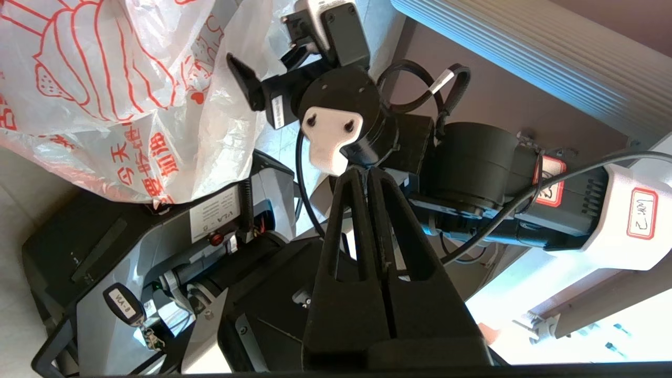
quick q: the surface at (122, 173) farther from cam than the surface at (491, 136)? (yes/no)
yes

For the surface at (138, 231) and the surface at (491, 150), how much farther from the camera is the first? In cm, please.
17.1 cm

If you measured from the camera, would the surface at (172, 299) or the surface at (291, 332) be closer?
the surface at (291, 332)

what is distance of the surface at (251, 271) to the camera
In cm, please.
52.8 cm

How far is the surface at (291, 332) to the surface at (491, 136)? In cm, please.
30.5 cm

